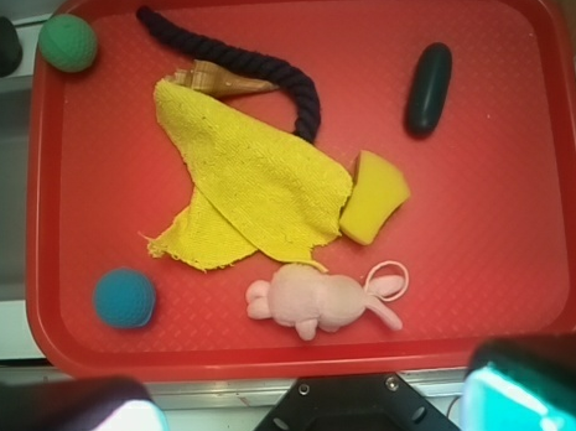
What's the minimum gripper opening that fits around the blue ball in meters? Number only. 0.039
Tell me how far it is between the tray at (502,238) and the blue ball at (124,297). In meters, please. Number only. 0.263
